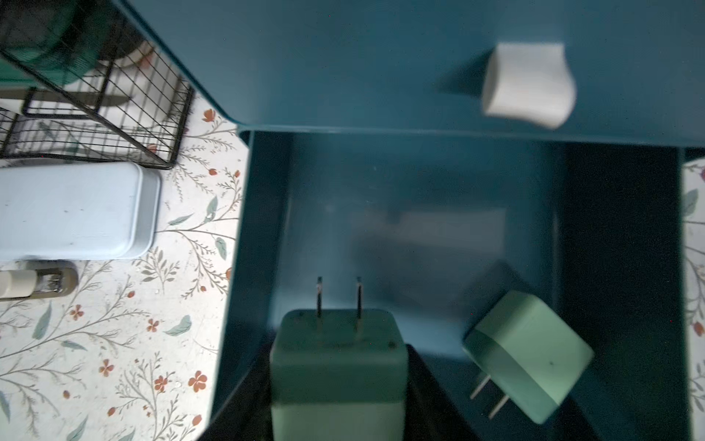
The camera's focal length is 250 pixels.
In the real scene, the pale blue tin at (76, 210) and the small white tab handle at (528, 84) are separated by 34.6 centimetres, point to point.
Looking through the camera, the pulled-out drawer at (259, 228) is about 13.3 centimetres away.
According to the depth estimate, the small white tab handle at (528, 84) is 5.2 centimetres from the camera.
